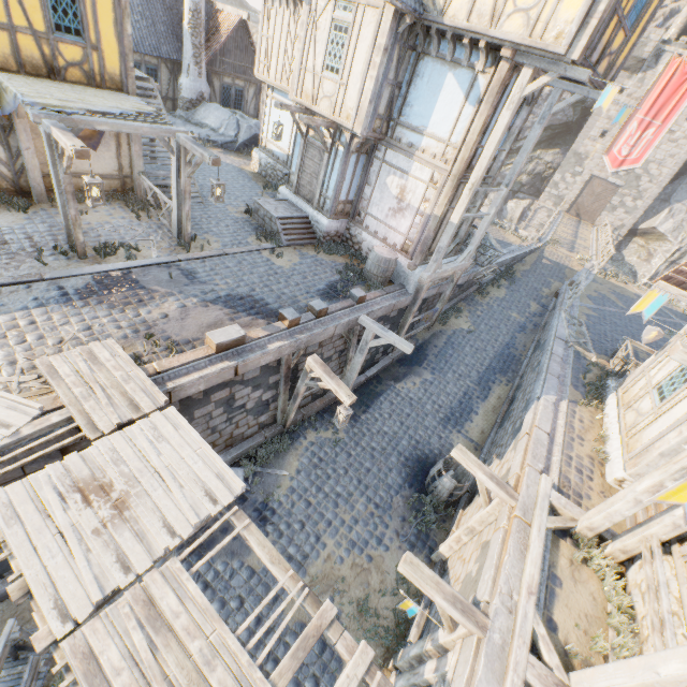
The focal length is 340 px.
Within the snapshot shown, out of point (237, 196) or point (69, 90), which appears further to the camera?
point (237, 196)

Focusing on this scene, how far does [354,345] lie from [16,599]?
8.79 meters

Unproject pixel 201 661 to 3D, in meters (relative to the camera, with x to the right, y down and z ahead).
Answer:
(-1.54, 3.44, 3.72)

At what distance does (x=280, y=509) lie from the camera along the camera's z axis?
28.4 ft

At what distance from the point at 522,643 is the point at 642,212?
141ft

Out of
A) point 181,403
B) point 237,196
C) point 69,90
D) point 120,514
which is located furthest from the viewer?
point 237,196

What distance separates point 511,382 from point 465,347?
236cm

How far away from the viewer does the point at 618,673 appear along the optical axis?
4.05 m

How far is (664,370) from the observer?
8.81 meters

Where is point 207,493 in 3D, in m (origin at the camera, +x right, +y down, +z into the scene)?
(-1.99, 2.19, 5.03)

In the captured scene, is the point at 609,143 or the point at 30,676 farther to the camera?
the point at 609,143

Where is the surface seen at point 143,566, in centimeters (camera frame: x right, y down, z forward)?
(-245, 272, 420)

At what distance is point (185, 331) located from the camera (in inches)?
307

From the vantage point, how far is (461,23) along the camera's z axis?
334 inches

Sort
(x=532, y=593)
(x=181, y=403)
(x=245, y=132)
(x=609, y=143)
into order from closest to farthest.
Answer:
(x=532, y=593)
(x=181, y=403)
(x=245, y=132)
(x=609, y=143)

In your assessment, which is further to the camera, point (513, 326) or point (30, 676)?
point (513, 326)

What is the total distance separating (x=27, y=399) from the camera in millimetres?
5348

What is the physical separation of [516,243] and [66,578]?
24767mm

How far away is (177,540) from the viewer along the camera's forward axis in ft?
14.7

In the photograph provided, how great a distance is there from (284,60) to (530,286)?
1651cm

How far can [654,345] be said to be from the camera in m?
15.3

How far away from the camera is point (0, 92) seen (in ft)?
26.6

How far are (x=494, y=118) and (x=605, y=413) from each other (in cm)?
917
